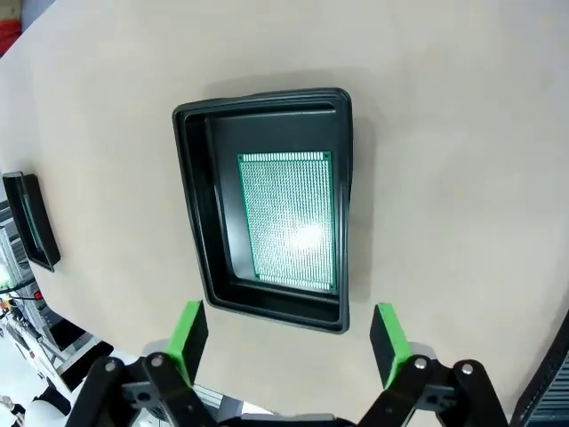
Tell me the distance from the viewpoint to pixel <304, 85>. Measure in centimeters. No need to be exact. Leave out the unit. 22
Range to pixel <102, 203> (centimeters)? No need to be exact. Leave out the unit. 36
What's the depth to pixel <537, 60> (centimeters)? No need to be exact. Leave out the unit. 14
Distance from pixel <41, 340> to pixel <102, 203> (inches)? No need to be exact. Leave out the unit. 64
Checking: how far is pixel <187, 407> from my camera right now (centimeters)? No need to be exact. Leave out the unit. 7
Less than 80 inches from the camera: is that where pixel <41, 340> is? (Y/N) Y
